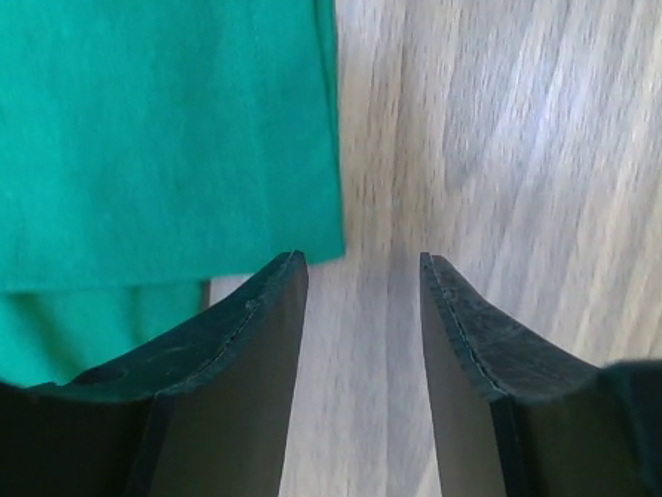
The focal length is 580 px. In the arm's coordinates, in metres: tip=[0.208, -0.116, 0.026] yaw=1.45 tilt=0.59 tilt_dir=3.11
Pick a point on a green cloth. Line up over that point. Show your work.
Green cloth: at (120, 67)
Going straight down, the gripper lands at: (367, 240)
Error right in the picture ≈ -0.062 m
Error up in the picture ≈ 0.050 m
Picture right, in the arm's axes = (cos(yaw), sin(yaw)) = (cos(1.45), sin(1.45)) = (0.121, 0.993)
Picture up, in the arm's axes = (-sin(yaw), cos(yaw)) = (-0.993, 0.121)
Move = error right × picture right + error up × picture up = -0.062 × (0.121, 0.993) + 0.050 × (-0.993, 0.121) = (-0.057, -0.056) m
Goal = tip + move = (0.208, -0.116) + (-0.057, -0.056) = (0.151, -0.172) m
Length of the move = √((-0.057)² + (-0.056)²) = 0.080 m
Already lined up (within 0.02 m)? 0.080 ≥ 0.02, so no
